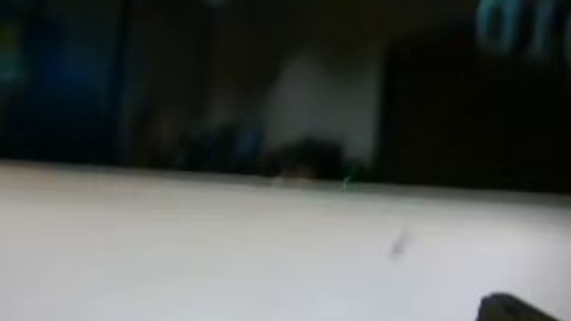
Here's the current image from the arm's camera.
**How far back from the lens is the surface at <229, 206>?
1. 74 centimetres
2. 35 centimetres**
1

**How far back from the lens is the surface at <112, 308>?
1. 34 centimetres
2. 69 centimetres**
2

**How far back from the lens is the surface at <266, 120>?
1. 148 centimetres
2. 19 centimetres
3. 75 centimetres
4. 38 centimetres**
3

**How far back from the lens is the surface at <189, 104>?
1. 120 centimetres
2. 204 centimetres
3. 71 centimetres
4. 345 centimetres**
3

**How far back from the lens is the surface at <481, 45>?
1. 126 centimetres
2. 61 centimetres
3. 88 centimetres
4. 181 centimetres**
3

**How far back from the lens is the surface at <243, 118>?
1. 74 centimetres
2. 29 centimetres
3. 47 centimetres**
1

